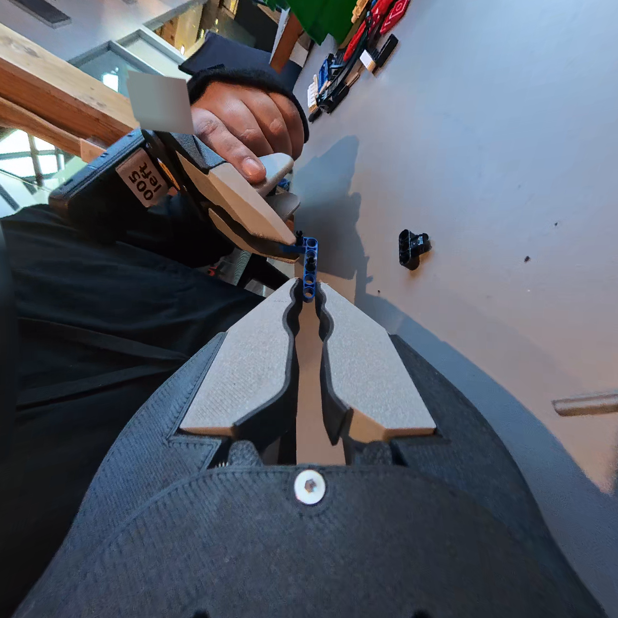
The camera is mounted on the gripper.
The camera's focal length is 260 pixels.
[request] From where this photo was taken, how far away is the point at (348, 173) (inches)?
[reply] about 9.9 inches
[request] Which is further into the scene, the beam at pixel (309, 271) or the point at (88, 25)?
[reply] the point at (88, 25)
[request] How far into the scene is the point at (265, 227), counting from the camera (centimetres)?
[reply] about 15.0 centimetres
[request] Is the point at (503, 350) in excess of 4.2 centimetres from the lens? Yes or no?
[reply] yes
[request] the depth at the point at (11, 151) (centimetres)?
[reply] about 310.6 centimetres
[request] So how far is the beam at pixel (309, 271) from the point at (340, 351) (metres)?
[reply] about 0.070 metres
